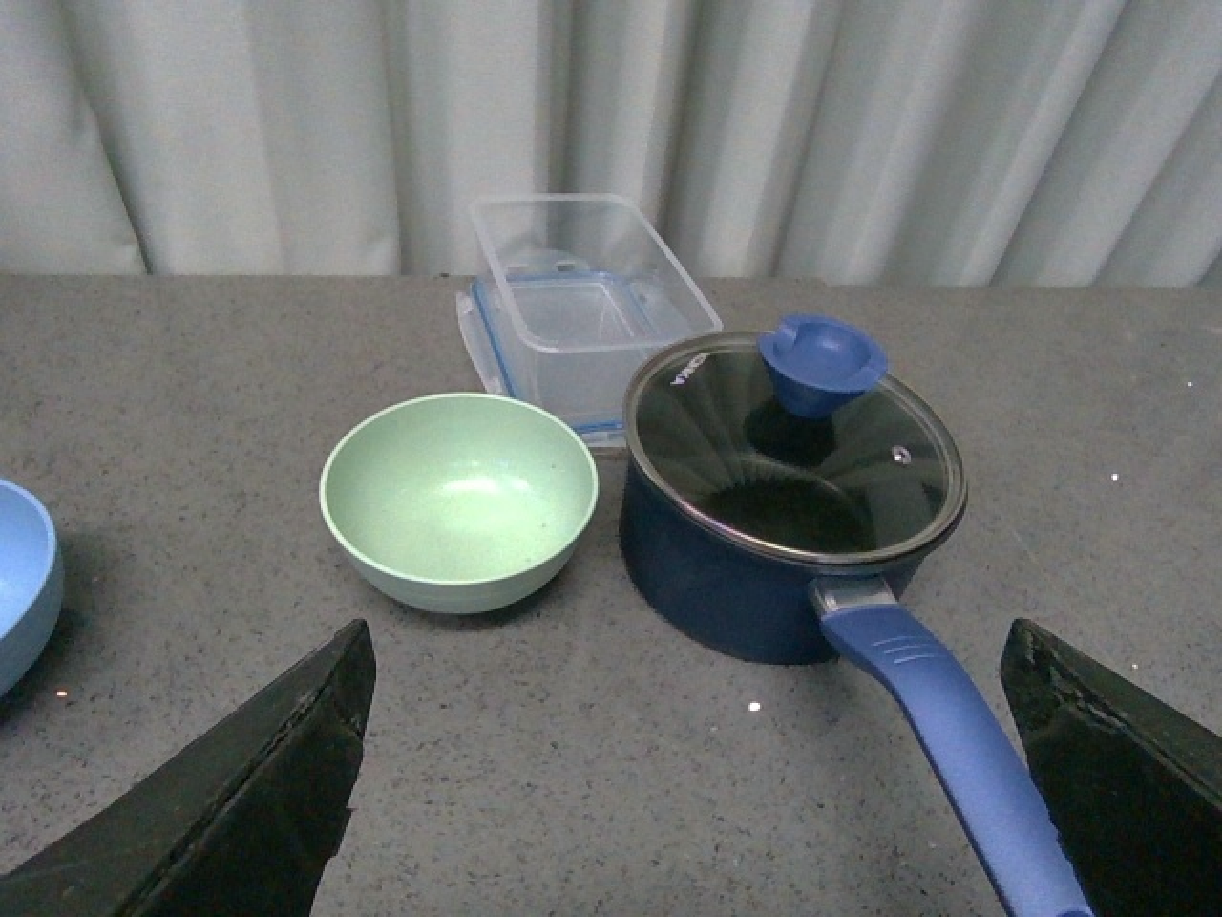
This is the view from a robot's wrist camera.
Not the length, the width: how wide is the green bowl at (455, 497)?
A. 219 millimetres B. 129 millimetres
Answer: B
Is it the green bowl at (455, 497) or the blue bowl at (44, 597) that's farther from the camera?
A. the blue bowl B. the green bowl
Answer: B
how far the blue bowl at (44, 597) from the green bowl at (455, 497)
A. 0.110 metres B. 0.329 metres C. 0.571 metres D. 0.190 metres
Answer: D
